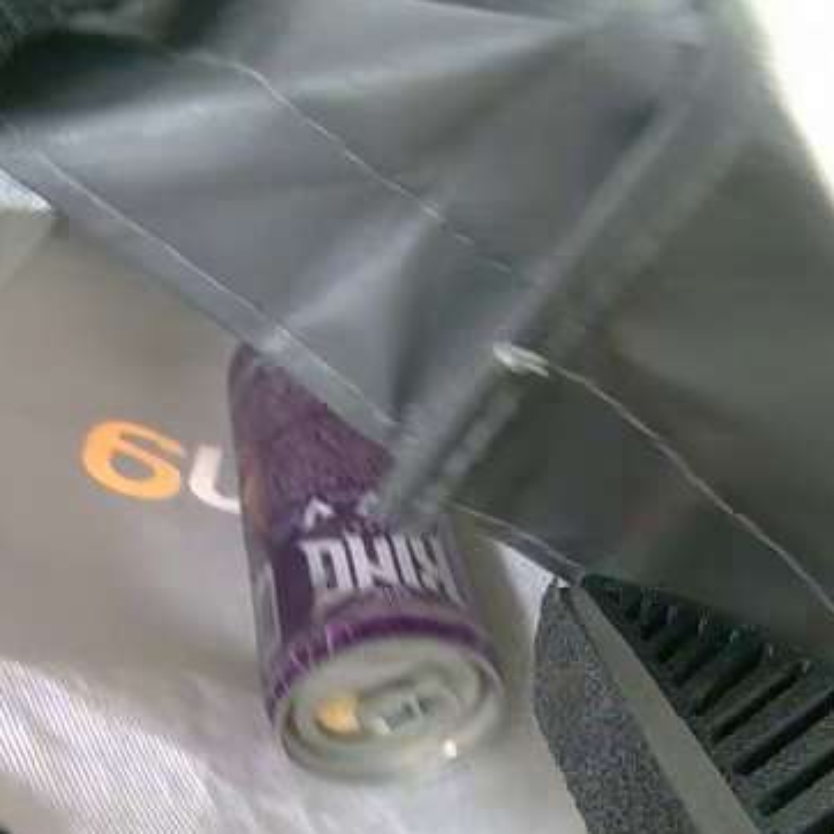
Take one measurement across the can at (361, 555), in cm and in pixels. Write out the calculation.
True size ≈ 5.7 cm
Endpoints: (250, 572), (452, 542)
Size in pixels = √((452 - 250)² + (572 - 542)²) = 204 px
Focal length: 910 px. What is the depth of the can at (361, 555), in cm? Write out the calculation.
Depth = focal length · true size / size in pixels = 910 · 5.7 / 204 = 25.4 cm
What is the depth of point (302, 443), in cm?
27.0
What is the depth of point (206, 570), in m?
0.280
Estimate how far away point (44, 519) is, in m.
0.270
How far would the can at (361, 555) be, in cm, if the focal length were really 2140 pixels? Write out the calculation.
Depth = focal length · true size / size in pixels = 2140 · 5.7 / 204 = 59.8 cm
